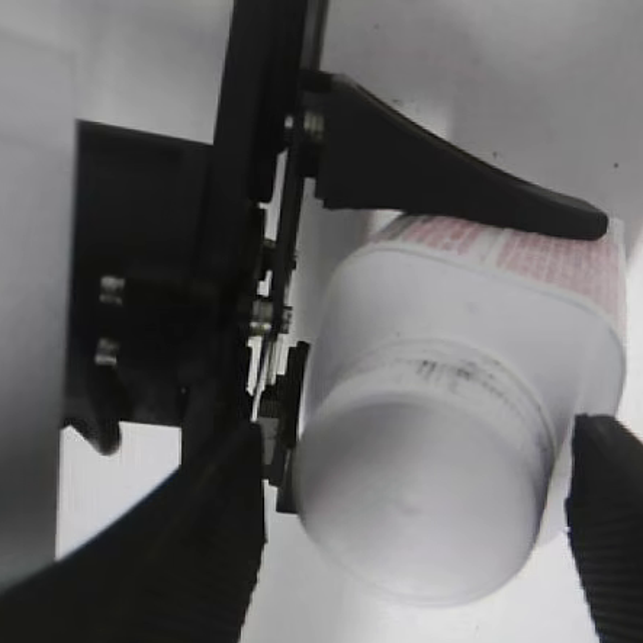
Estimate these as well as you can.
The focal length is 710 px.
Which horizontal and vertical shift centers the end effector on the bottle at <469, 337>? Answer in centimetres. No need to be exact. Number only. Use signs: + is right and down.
[+1, -3]
